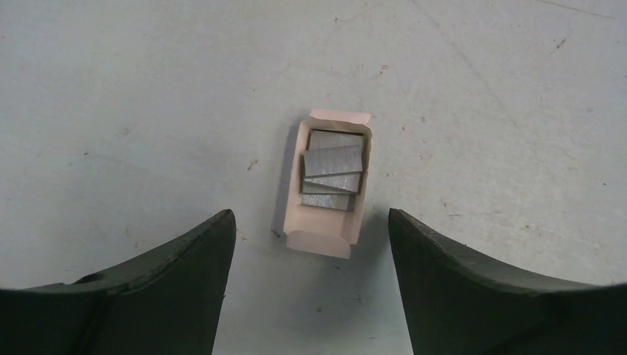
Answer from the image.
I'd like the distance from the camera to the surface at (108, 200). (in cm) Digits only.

17.3

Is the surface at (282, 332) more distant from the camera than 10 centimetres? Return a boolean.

True

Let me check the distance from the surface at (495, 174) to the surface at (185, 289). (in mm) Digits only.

140

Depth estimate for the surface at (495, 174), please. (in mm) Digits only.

150

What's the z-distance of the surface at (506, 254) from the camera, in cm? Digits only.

14.5

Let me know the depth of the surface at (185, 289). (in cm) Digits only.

9.2

